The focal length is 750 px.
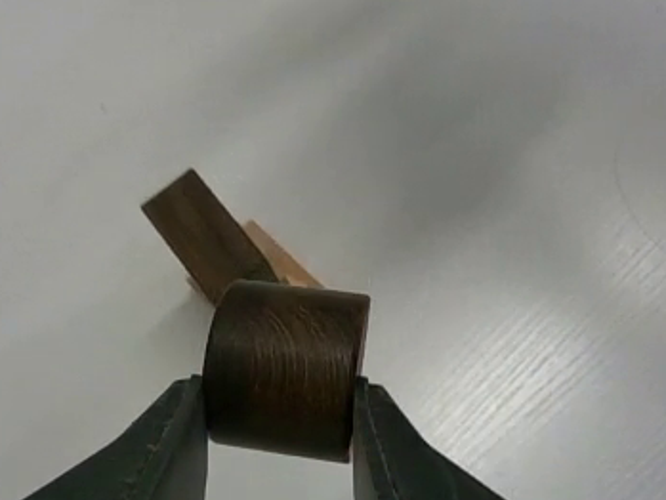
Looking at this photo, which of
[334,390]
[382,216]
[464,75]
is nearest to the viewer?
[334,390]

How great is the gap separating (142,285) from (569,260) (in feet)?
0.78

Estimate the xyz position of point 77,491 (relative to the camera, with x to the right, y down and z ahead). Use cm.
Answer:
(-3.1, 2.9, 8.6)

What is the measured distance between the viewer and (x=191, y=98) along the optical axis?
47.4 centimetres

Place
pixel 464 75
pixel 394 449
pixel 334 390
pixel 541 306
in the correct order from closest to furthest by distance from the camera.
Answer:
pixel 394 449, pixel 334 390, pixel 541 306, pixel 464 75

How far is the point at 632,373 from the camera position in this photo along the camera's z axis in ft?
1.24

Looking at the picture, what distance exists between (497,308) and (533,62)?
0.505ft

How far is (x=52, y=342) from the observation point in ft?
1.39

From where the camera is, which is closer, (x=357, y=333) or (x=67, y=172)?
(x=357, y=333)

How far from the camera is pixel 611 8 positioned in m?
0.46

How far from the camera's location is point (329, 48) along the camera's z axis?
0.47 metres

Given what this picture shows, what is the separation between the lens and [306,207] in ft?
1.43

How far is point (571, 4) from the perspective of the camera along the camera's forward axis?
0.46 metres

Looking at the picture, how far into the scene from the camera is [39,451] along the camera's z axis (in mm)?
400

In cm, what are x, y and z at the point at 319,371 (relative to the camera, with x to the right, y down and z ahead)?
(-0.3, 2.4, 14.3)

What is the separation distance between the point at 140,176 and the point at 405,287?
177mm

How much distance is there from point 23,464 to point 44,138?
205mm

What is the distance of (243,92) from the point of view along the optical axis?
18.50 inches

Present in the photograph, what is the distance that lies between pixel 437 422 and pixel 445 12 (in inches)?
9.92

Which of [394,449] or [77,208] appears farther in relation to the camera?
[77,208]

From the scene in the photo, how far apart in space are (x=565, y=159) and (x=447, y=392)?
5.84 inches

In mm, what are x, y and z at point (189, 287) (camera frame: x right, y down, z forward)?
(-82, 22, 425)

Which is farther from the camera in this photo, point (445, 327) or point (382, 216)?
point (382, 216)
